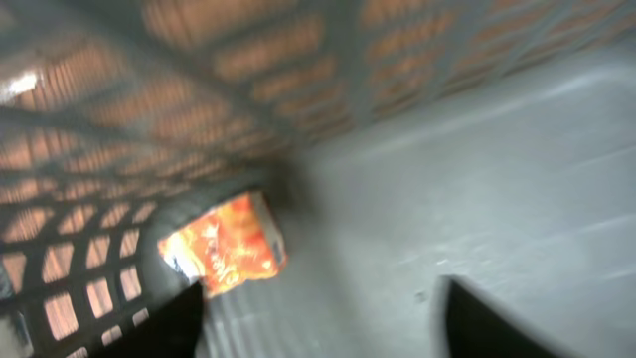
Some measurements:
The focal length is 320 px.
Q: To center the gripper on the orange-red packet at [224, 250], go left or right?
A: left
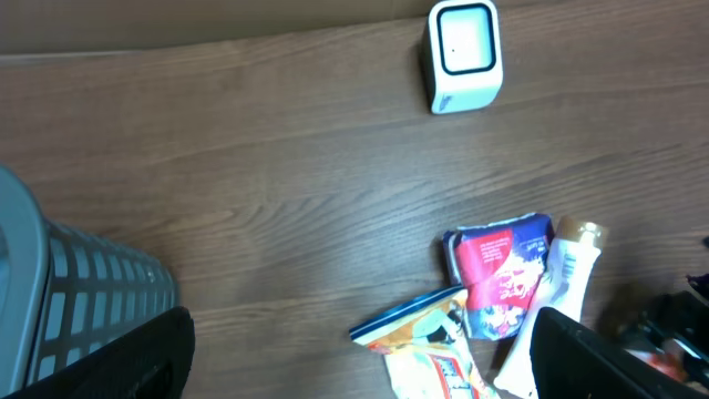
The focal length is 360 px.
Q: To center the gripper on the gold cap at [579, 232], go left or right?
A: right
